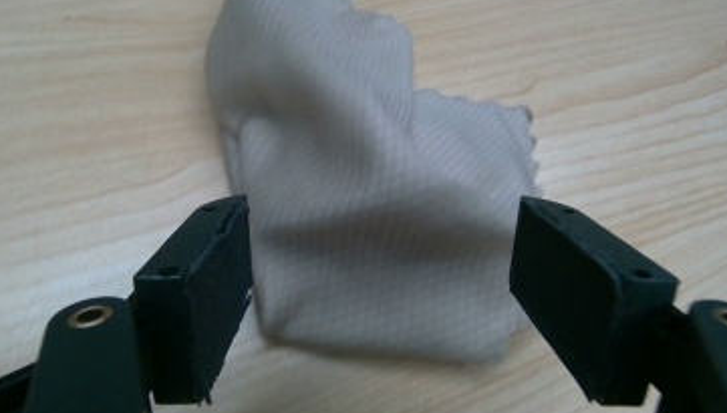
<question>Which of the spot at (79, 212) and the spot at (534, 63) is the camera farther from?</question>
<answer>spot at (534, 63)</answer>
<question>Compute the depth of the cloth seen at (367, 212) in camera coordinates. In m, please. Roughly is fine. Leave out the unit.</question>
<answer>0.12</answer>
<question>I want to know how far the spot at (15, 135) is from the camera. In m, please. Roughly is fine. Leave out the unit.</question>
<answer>0.15</answer>
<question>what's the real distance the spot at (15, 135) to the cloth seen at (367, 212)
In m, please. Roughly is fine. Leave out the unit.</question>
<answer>0.13</answer>
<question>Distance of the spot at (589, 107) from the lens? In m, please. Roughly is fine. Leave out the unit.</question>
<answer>0.20</answer>
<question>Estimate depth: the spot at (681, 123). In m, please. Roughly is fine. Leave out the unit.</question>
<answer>0.21</answer>
